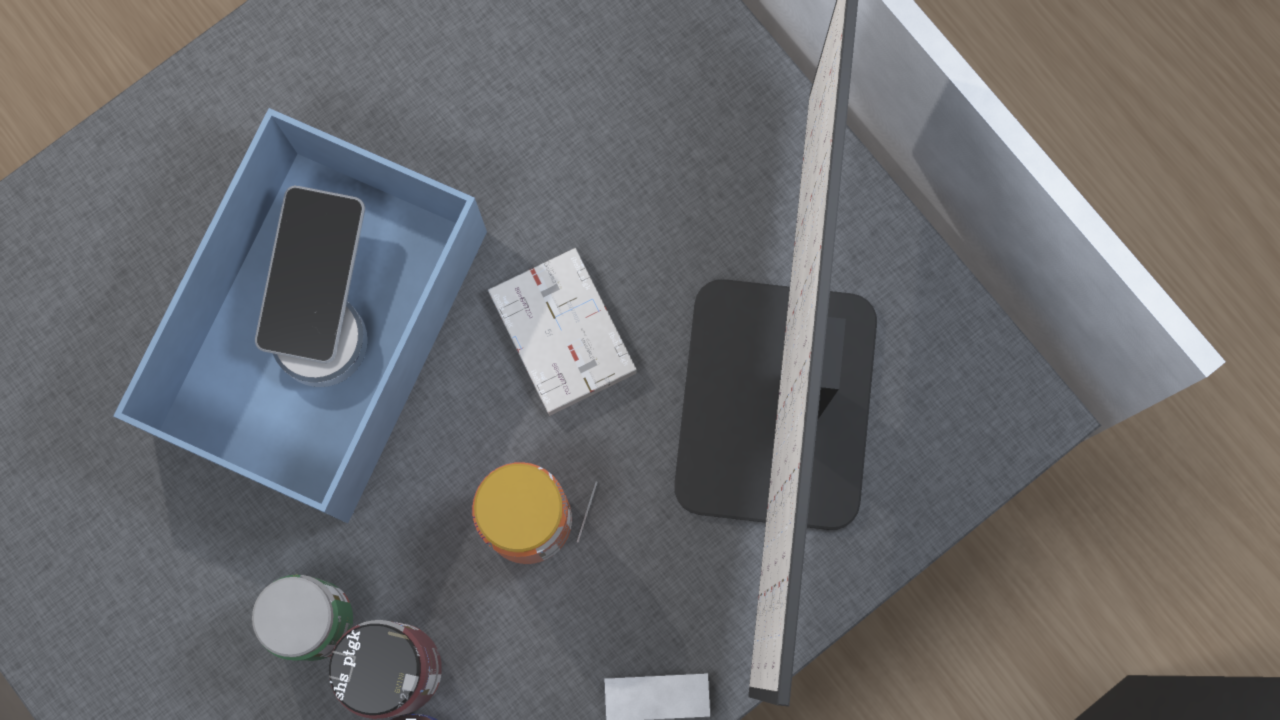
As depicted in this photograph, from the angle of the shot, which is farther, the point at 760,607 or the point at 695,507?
the point at 695,507

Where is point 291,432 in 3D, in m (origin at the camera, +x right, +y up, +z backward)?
(-0.320, -0.067, -1.606)

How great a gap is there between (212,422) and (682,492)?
0.437 m

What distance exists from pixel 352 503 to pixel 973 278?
609 millimetres

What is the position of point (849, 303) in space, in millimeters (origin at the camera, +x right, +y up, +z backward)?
(194, 52, -1618)

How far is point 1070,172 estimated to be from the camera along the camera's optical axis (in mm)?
2341

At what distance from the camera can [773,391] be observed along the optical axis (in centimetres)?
160.4

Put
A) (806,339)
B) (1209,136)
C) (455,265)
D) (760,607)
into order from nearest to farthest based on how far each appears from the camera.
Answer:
(806,339), (760,607), (455,265), (1209,136)

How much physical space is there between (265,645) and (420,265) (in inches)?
15.04

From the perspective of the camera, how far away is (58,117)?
2359mm

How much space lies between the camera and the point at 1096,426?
1607 millimetres

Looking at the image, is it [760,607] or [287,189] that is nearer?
[760,607]

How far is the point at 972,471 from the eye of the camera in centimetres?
160.0

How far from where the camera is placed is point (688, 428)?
5.243ft

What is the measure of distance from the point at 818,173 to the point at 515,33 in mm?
474

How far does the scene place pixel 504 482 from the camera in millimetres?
1472

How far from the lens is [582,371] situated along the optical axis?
5.231ft
